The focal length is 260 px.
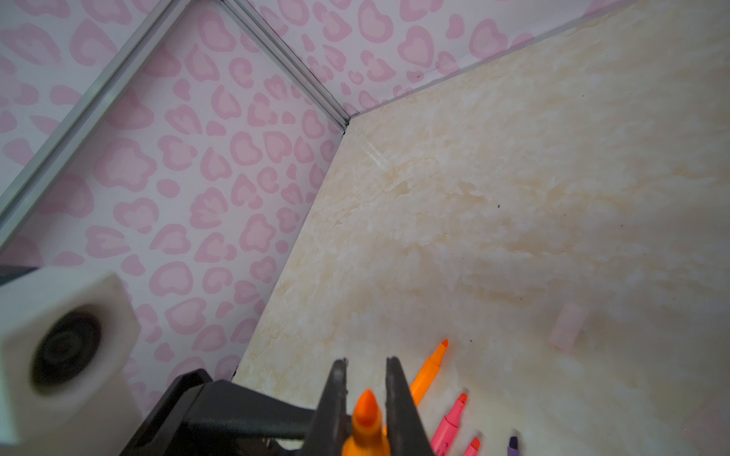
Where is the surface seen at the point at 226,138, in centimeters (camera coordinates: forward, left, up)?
(56.5, 30.3, 18.8)

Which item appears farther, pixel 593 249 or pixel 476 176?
pixel 476 176

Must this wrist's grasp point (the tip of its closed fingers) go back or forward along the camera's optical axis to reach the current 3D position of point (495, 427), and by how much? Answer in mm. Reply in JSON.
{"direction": "forward", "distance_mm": 119}

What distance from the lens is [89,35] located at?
1.381 ft

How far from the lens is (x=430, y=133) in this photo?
434 millimetres

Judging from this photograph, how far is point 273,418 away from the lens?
0.107 meters

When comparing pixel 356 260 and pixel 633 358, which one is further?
pixel 356 260

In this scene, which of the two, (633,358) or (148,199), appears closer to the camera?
(633,358)

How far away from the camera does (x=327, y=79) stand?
64.8cm

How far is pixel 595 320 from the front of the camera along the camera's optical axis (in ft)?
0.659

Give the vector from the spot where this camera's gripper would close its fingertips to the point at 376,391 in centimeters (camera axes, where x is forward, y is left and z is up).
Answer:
(20.3, -1.7, -12.6)

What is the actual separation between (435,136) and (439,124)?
24 millimetres

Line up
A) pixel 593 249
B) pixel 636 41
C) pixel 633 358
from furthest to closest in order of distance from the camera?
pixel 636 41 → pixel 593 249 → pixel 633 358

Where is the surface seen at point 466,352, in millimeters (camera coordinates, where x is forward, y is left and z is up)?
(253, -103, -114)

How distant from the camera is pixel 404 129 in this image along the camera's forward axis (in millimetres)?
492

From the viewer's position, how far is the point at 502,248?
0.895 ft

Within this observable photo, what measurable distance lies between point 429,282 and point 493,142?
0.195m

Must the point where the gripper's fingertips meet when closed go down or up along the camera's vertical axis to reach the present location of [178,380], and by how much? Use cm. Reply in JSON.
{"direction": "down", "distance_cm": 2.4}

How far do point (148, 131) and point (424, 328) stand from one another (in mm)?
580

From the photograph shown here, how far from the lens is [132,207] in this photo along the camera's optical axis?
0.471 m

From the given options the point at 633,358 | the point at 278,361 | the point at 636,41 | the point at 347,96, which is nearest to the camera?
the point at 633,358

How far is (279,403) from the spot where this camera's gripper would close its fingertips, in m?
0.046

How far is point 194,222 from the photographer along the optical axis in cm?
53.6

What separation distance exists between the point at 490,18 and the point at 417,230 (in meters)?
0.334

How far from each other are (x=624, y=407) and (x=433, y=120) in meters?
0.402

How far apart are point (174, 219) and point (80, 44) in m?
0.293

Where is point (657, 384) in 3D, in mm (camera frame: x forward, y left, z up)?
(168, -195, -96)
